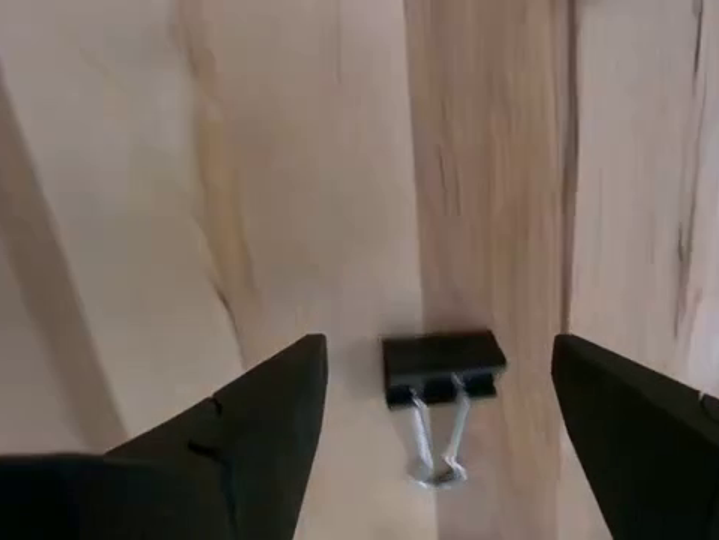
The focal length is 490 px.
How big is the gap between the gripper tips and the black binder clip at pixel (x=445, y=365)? 2.9 cm
